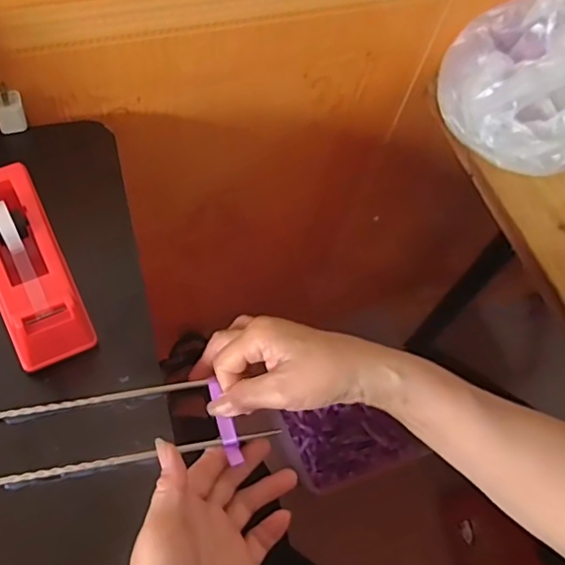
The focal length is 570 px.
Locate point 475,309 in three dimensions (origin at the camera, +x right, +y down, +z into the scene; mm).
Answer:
(431, 68, 1443)

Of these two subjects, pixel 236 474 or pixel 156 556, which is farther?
pixel 236 474

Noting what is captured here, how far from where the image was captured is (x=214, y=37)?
575mm

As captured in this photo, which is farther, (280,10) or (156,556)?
(280,10)

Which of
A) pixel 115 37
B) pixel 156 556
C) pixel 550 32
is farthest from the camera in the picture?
pixel 550 32

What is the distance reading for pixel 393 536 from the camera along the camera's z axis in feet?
3.506

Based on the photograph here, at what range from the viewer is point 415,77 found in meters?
0.704

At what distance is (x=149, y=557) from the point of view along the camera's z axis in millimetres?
312

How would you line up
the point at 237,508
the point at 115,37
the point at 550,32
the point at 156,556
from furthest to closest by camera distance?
the point at 550,32, the point at 115,37, the point at 237,508, the point at 156,556

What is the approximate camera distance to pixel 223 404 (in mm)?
410

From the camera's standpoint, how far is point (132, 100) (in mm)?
590

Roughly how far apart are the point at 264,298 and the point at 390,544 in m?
0.501

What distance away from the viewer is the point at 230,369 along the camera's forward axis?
41.6cm

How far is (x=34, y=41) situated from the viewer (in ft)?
1.632

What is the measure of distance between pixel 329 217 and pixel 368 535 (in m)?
0.587

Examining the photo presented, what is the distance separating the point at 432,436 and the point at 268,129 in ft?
1.426

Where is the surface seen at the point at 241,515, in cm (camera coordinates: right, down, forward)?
(-3.0, 16.3, 39.2)

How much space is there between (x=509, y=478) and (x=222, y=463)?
187 mm

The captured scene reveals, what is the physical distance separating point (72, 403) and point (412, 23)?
1.705 ft

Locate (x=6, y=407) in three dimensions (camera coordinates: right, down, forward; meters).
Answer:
(-0.206, 0.093, 0.393)

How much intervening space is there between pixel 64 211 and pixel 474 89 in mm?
418

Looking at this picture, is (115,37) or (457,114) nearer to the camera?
(115,37)

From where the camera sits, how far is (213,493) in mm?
387
